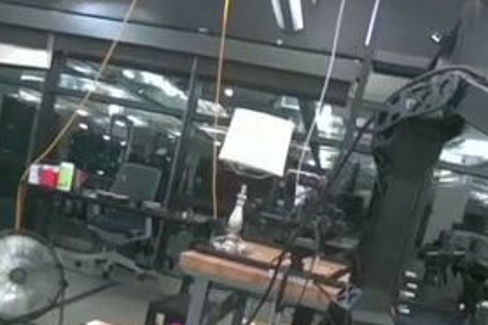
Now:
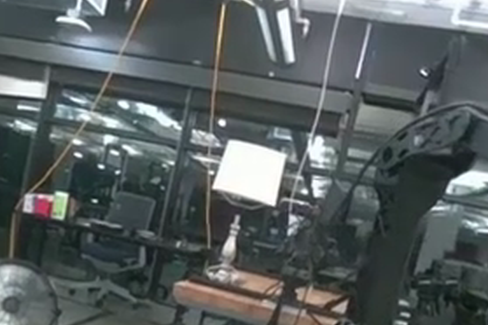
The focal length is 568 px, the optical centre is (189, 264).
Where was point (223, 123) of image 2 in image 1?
[229, 92]
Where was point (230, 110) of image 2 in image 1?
[237, 79]
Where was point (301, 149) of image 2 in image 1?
[309, 119]
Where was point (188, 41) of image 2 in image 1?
[194, 7]
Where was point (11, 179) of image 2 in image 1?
[16, 150]
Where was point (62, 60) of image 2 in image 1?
[66, 28]
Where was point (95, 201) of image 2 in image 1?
[101, 173]
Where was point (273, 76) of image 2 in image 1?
[281, 43]
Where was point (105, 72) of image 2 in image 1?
[110, 40]
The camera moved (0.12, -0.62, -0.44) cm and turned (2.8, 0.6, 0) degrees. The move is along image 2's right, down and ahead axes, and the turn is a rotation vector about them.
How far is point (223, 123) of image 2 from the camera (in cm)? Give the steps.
In image 1: (229, 92)
Lens distortion: small
Without the rotation = (229, 92) rotated by (-2.8, -0.6, 0) degrees = (223, 122)
Parallax in y = 122 - 123 = -1 px, too small to triangulate
Depth by eye ≈ 433.9 cm
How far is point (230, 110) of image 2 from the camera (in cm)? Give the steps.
In image 1: (237, 79)
Lens distortion: small
Without the rotation = (237, 79) rotated by (-2.8, -0.6, 0) degrees = (230, 109)
Parallax in y = 109 - 110 = -1 px, too small to triangulate
Depth by eye ≈ 432.6 cm
